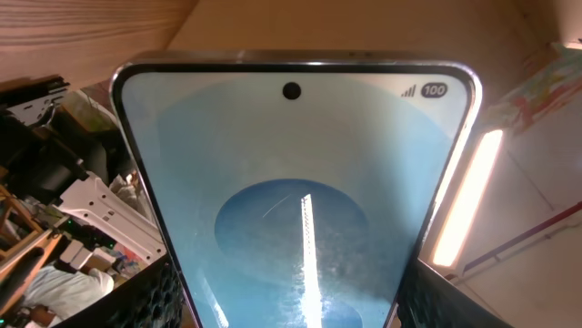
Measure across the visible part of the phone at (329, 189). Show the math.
Real size ≈ 7.0 cm
Edge pixels: (145, 189), (445, 189)
Size in pixels = 445 − 145 = 300 px
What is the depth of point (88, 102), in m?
1.765
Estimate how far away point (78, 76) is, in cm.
57.2
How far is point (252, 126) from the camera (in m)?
0.060
